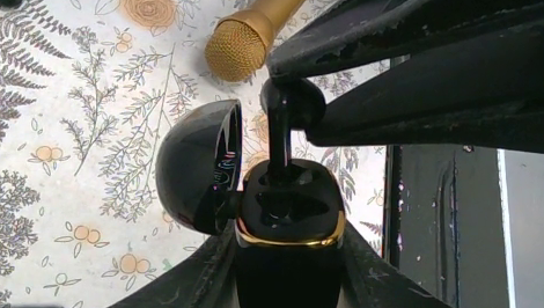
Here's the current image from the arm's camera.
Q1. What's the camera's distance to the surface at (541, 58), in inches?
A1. Somewhere near 4.3 in.

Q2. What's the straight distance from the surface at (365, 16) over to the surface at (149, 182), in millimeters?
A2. That's roughly 274 mm.

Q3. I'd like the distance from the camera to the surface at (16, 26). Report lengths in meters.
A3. 0.372 m from the camera.

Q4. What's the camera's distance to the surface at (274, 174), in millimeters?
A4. About 119 mm.

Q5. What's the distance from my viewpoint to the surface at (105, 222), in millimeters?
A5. It's 341 mm away.

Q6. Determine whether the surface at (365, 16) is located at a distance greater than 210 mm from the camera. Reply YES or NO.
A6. NO.

